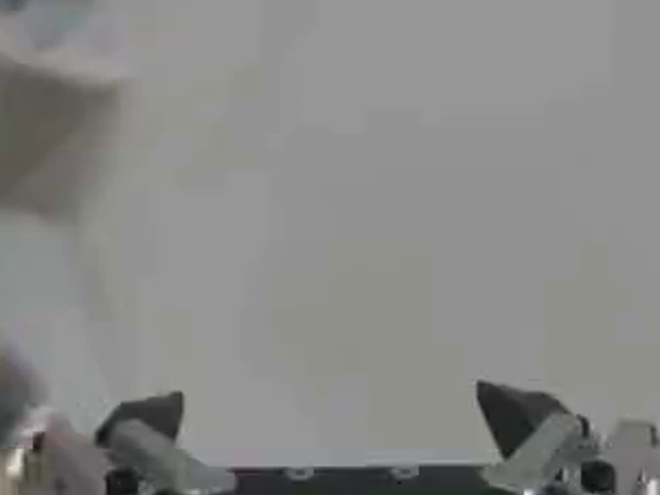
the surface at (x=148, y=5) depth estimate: 99.5 cm.
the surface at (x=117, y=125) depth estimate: 100.9 cm.
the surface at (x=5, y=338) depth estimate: 81.9 cm.
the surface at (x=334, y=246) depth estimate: 64.7 cm.
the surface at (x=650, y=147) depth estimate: 45.4 cm.
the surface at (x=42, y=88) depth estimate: 124.8 cm.
